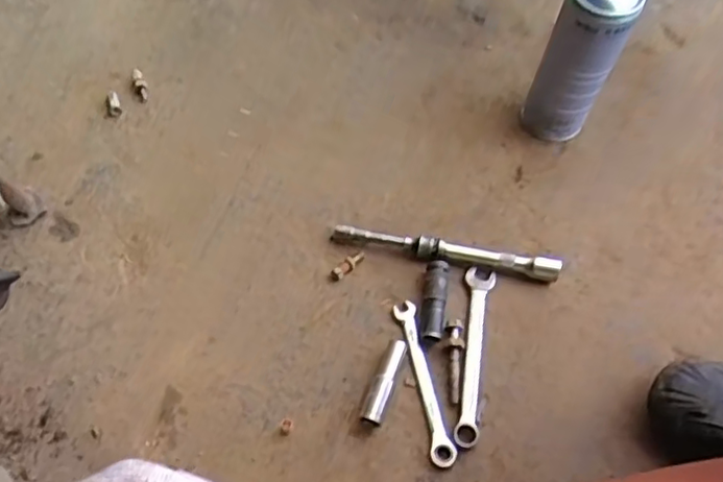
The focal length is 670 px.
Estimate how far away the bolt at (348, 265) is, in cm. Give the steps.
Edge pixels: (330, 280), (363, 252)
Actual span across the view ≈ 4.2 cm
Span in the image = √((363 - 330)² + (280 - 252)²) = 43 px
Distance from the camera = focal length × actual span / span in the image = 670 × 4.2 / 43 = 65.4 cm
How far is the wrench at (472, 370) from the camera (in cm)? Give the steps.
Edge pixels: (480, 270), (468, 449)
Actual span across the view ≈ 16.2 cm
Span in the image = √((480 - 468)² + (449 - 270)²) = 179 px
Distance from the camera = focal length × actual span / span in the image = 670 × 16.2 / 179 = 60.6 cm
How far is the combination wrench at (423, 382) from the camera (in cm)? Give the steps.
Edge pixels: (403, 302), (447, 469)
Actual span across the view ≈ 15.3 cm
Span in the image = √((447 - 403)² + (469 - 302)²) = 173 px
Distance from the camera = focal length × actual span / span in the image = 670 × 15.3 / 173 = 59.3 cm
